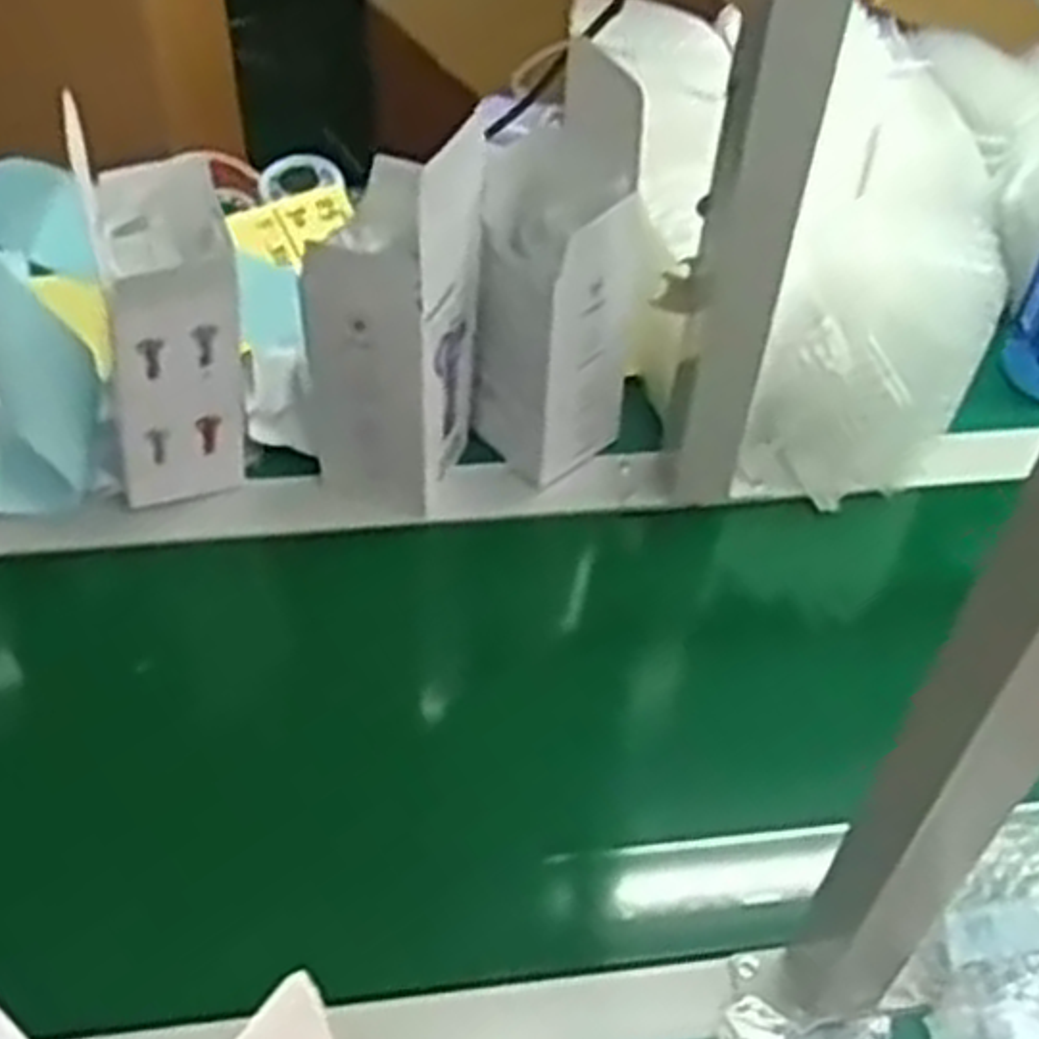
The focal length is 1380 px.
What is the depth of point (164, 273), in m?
0.729
